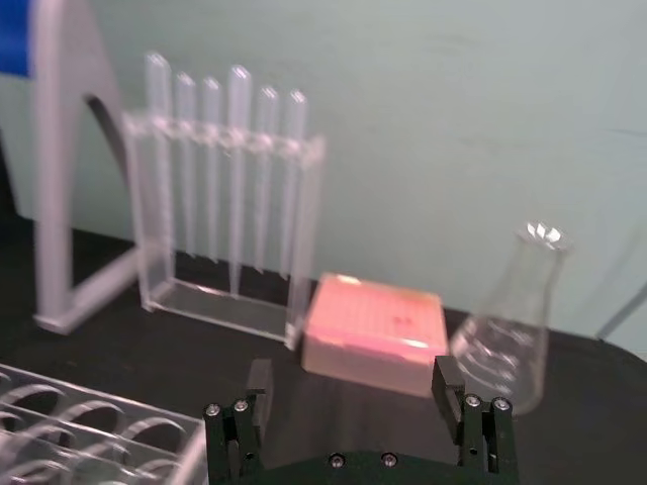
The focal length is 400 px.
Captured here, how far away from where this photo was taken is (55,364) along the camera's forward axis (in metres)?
0.326

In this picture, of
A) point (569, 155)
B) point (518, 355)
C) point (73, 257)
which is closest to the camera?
point (518, 355)

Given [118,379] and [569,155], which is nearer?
[118,379]

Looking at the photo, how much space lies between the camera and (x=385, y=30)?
24.26 inches

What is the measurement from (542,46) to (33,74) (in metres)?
0.642

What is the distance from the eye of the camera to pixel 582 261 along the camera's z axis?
0.741 metres

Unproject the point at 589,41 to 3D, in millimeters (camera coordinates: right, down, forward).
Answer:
(390, -295, 577)

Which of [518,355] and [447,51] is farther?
[447,51]

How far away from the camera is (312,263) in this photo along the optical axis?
840 mm

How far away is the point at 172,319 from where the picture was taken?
1.266ft

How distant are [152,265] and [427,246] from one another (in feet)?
1.799

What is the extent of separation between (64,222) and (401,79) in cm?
53.1

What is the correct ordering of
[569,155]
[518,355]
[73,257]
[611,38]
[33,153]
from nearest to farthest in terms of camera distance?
1. [518,355]
2. [73,257]
3. [611,38]
4. [569,155]
5. [33,153]

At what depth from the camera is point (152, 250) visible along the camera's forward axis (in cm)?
37.2

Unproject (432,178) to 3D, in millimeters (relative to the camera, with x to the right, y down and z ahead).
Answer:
(197, -118, 718)

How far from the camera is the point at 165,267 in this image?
0.395m

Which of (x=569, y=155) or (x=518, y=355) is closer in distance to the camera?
(x=518, y=355)

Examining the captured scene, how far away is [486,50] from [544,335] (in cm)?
47.6

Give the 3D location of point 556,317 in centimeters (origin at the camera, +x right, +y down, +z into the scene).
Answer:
(47.6, 15.2, 80.5)

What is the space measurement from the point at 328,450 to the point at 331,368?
70mm

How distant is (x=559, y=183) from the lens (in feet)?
2.238

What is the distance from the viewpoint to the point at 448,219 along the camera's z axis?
2.460 ft

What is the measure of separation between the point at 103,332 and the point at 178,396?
0.353 ft
